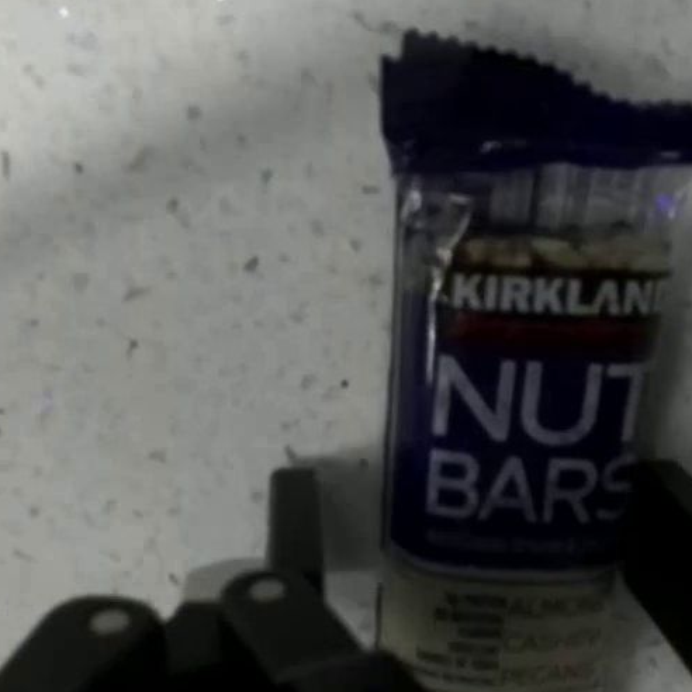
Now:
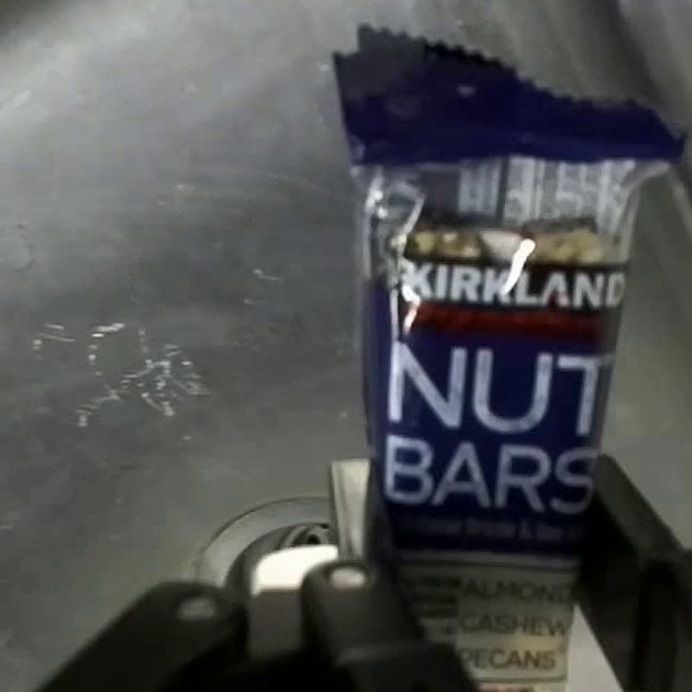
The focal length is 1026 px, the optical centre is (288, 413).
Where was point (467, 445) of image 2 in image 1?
moved
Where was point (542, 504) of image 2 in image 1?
moved
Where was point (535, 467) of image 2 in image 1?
moved
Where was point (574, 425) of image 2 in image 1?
moved
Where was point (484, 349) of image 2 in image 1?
moved
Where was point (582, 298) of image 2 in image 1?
moved
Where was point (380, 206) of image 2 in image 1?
moved
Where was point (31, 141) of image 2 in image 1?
out of view
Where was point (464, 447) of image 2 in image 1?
moved
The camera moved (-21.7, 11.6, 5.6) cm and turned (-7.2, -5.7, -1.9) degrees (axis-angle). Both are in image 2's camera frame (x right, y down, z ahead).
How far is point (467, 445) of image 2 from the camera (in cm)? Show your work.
Match in image 1: it moved, so can't triangulate
Depth ≈ 14.2 cm
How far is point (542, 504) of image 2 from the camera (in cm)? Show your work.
Match in image 1: it moved, so can't triangulate
Depth ≈ 14.5 cm
